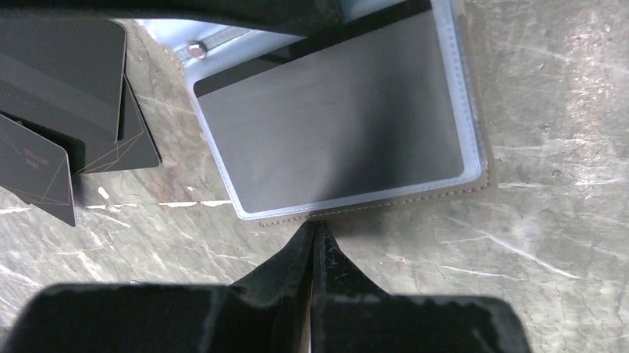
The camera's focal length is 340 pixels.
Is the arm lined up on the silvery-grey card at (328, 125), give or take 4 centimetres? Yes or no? No.
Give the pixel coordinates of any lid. Not in the image.
